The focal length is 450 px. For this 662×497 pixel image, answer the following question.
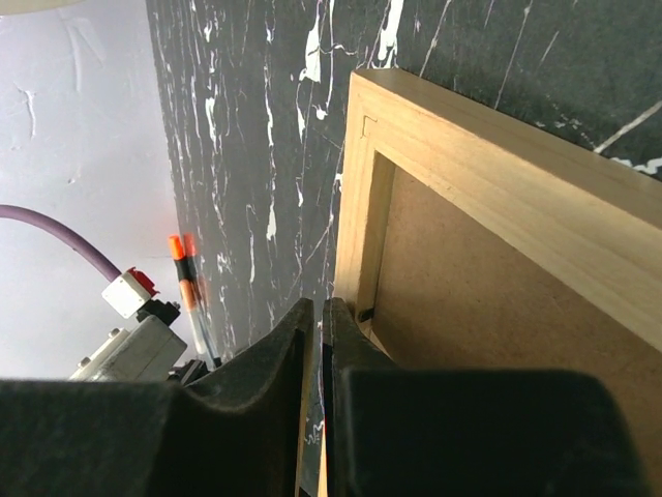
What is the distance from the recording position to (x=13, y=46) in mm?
475

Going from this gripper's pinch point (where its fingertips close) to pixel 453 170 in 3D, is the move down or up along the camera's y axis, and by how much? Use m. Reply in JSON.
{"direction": "up", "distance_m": 0.034}

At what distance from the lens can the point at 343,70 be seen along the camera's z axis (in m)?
0.146

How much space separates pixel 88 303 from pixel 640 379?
0.788 meters

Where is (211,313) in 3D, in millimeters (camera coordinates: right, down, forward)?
(-149, 81, 561)

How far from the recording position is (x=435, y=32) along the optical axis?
105 mm

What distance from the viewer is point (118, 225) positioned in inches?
25.90

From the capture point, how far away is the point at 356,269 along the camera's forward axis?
137mm

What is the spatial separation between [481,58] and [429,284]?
0.054m

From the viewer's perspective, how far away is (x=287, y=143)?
0.675 feet

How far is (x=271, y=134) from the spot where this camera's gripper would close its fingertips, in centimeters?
10.8

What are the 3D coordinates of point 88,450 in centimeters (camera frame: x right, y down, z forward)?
(-1.6, 1.4, 3.0)

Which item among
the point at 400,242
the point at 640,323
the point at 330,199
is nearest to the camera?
the point at 640,323

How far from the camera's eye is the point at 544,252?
0.236ft

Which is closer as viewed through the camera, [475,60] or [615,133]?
[615,133]

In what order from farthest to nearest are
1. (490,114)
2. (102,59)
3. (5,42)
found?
(102,59), (5,42), (490,114)

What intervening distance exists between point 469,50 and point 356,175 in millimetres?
41

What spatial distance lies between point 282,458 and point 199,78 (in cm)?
31.5

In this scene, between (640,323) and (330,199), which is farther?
(330,199)

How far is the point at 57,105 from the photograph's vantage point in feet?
1.725

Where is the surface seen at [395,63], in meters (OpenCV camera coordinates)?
(0.018, -0.050, 0.121)

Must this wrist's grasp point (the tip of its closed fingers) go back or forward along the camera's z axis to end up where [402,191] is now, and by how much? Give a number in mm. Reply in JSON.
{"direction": "back", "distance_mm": 33}

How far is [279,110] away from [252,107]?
0.040 meters

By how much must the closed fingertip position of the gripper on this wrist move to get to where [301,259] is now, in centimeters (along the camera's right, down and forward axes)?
(-1.0, -1.4, 7.4)

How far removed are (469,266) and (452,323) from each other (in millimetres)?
17

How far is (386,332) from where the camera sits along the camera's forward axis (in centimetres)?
14.1

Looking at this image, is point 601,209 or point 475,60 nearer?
point 601,209
